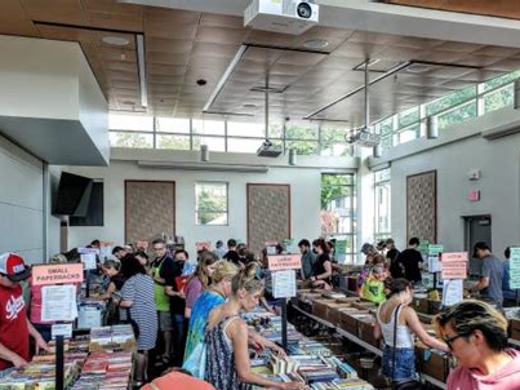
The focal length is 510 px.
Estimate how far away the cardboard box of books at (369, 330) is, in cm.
507.8
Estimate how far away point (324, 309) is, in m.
6.564
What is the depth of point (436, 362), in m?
4.023
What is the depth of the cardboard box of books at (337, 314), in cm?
607.8
